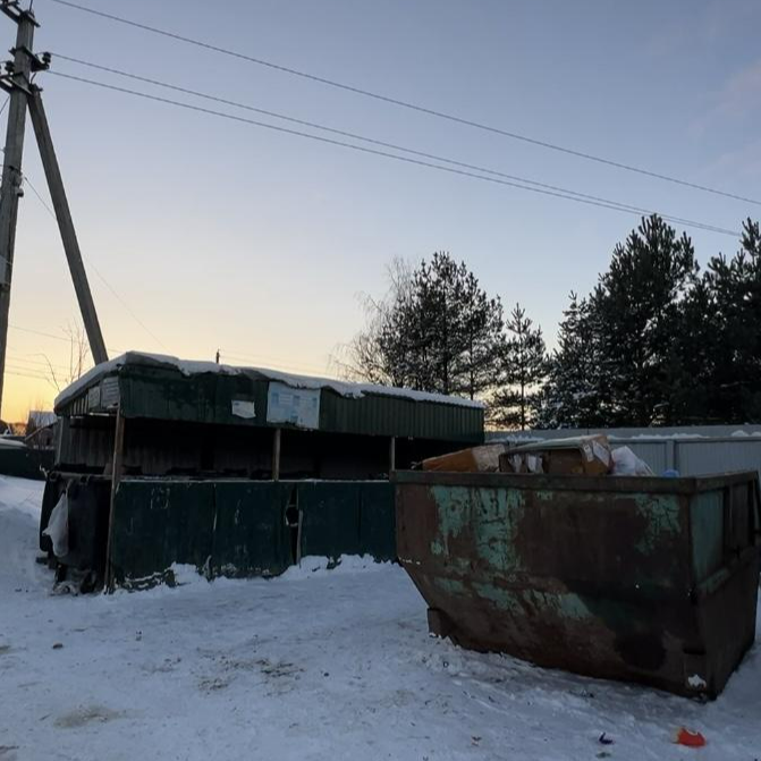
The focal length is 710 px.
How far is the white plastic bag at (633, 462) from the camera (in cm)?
559.0
